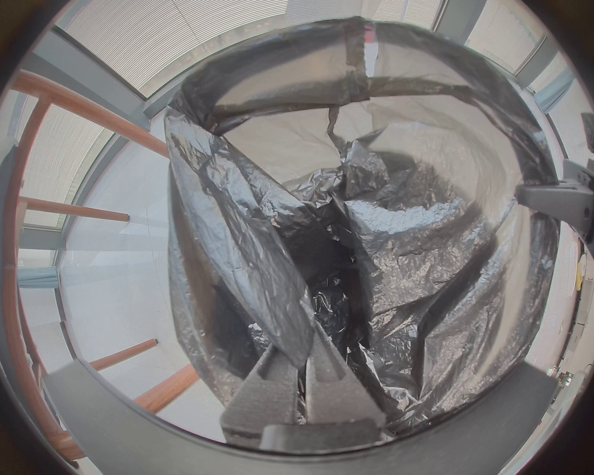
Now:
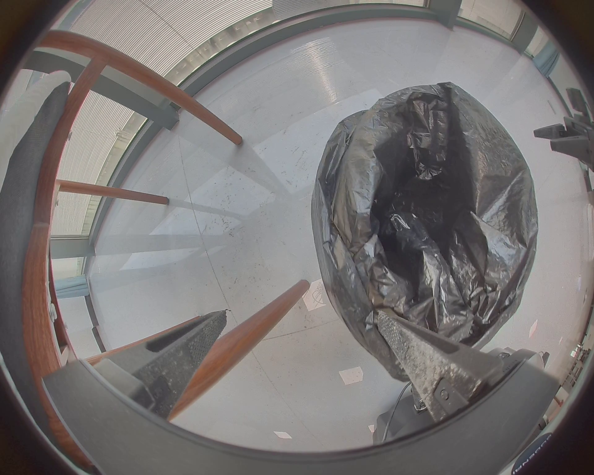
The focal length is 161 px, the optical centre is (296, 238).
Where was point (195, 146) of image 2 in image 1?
[157, 165]
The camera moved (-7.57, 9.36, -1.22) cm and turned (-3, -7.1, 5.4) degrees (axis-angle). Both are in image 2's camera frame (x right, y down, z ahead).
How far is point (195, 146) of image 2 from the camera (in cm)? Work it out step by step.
Same point in image 1: (157, 165)
Lens distortion: too large to triangulate
Estimated depth ≈ 44.4 cm
